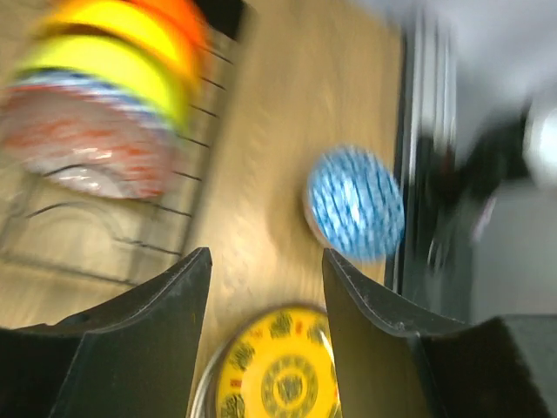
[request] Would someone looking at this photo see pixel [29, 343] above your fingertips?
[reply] No.
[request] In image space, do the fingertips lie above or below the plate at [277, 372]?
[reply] Above.
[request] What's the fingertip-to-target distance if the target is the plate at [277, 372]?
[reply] Roughly 185 millimetres.
